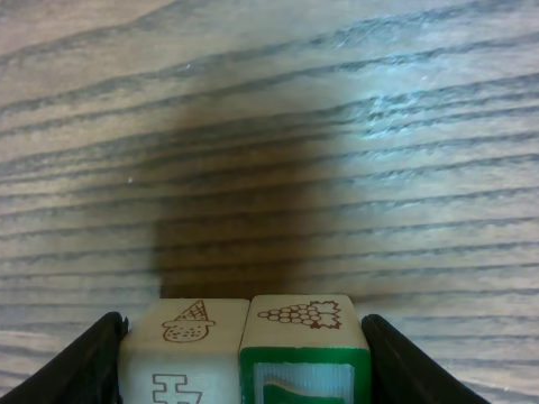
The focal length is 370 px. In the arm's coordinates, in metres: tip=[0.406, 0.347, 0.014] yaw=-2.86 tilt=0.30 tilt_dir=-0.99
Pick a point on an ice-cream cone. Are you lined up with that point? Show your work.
Ice-cream cone: pixel (186, 323)
Spot straight below the gripper: (254, 334)
Gap right in the image ≈ -0.020 m
Gap up in the image ≈ 0.000 m
Image right, in the arm's axes = (cos(yaw), sin(yaw)) = (cos(-2.86), sin(-2.86)) = (-0.961, -0.278)
Image up, in the arm's axes = (-sin(yaw), cos(yaw)) = (0.278, -0.961)
Move = gap right * image right + gap up * image up = -0.020 * (-0.961, -0.278) + 0.000 * (0.278, -0.961) = (0.019, 0.006) m
Goal = tip + move = (0.406, 0.347) + (0.019, 0.006) = (0.425, 0.353) m
Length of the move = sqrt(0.019^2 + 0.006^2) = 0.01992 m
Lined up (within 0.02 m)? 0.01992 < 0.02, so yes
